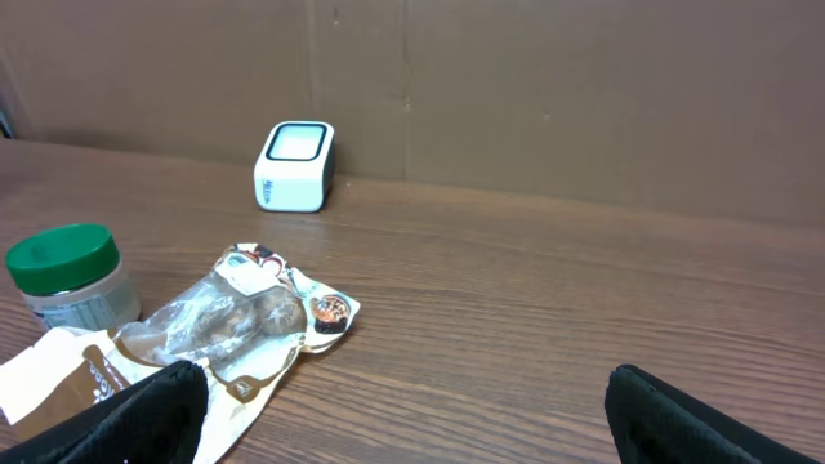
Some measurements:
how much to nudge the hand left or right for the packet
Probably 0.121 m to the left.

How far ahead, along the approach direction, is the round green lid from the gripper fingers?
0.192 m.

Say whether the round green lid is left of the gripper.
yes

How far to go forward till I'm level with the packet?
The packet is 0.198 m ahead.

